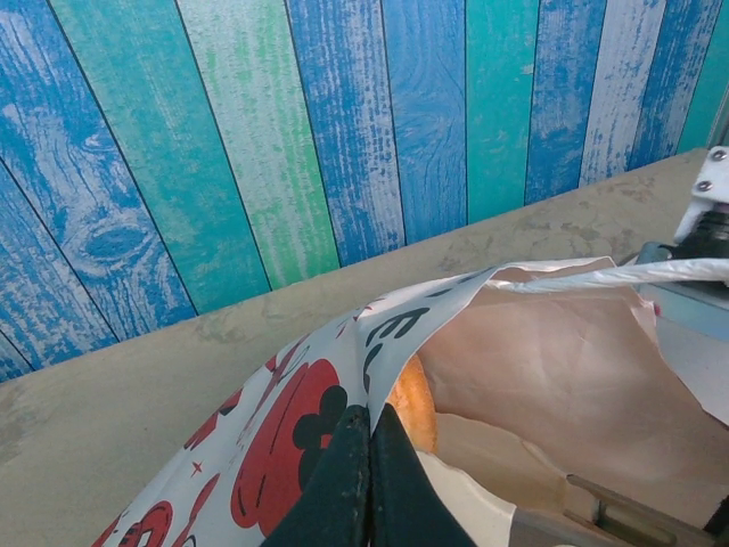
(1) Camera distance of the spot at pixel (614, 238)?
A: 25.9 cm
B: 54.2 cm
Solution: B
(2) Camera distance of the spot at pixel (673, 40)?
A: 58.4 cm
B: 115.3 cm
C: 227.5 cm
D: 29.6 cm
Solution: A
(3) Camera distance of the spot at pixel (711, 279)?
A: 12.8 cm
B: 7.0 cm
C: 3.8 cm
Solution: A
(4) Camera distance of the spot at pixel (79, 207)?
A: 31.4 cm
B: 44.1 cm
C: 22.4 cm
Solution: B
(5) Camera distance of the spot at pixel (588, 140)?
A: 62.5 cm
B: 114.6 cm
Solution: A
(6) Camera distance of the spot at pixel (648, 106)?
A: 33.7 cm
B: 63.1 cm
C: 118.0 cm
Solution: B
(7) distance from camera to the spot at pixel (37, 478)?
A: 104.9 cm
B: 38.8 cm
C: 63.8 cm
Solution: B
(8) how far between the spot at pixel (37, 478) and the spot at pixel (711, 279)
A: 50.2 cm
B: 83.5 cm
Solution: A
